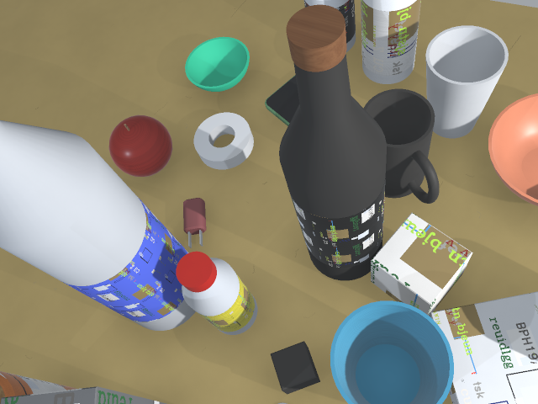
Input: Which is nearer to the camera, would you say: the point at <384, 61> or the bottle @ <332, 151>?
Output: Looking at the point at <384, 61> and the bottle @ <332, 151>, what sits nearer the lens is the bottle @ <332, 151>.
Input: Assess if the plug @ <194, 218> is at a larger distance from the camera than the box @ <419, 264>.
Output: Yep
Input: Is the cup @ <391, 356> nearer than 83 cm to the camera or not?
Output: Yep
